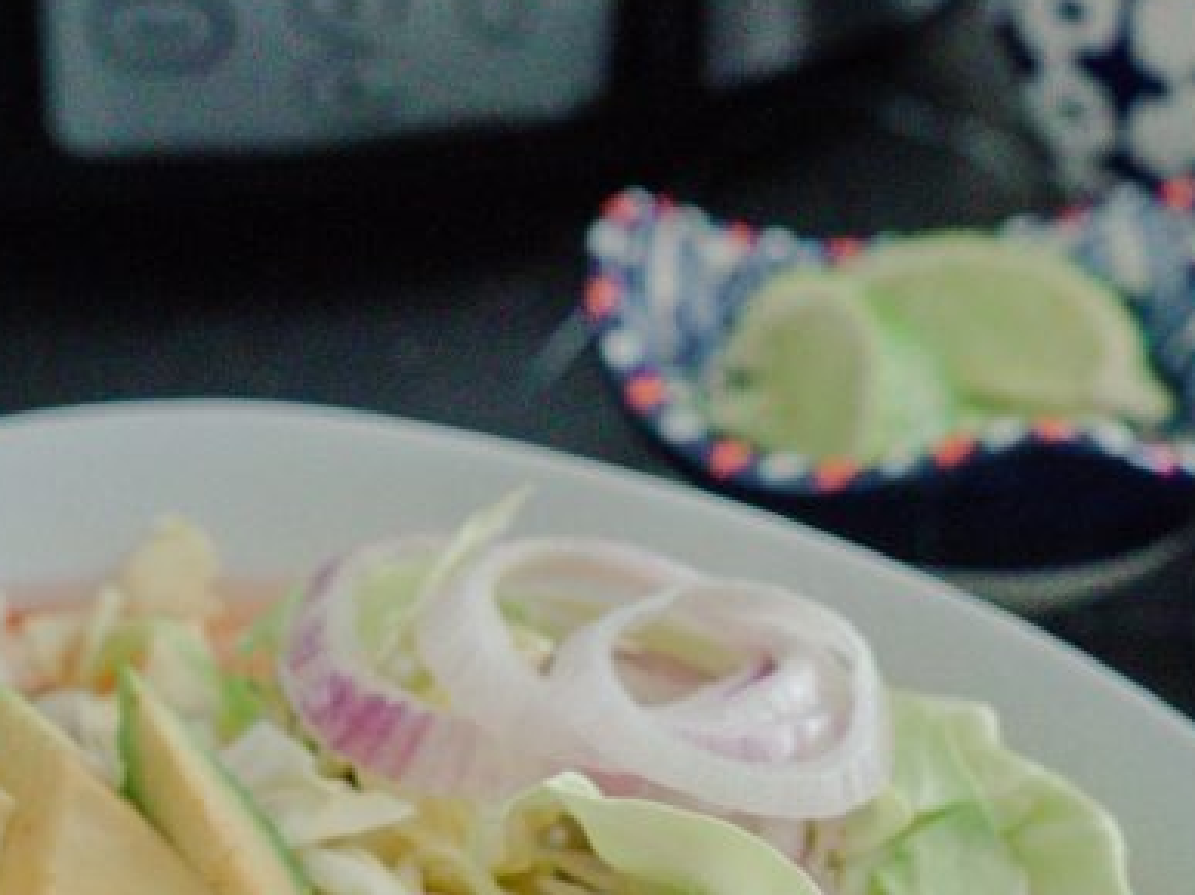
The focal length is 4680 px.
Ignore everything else; how wide is the lime wedge @ column 1017, row 328 in centimeters? No need to be exact.
Looks like 3 cm.

Order the lime wedge @ column 1017, row 328 and the sliced red onion ring @ column 600, row 680 by distance to the camera: which is closest?
The sliced red onion ring, it seems.

Measure the sliced red onion ring @ column 600, row 680 for me, longest side. Measure in centimeters. No need to be exact.
That's around 7 cm.

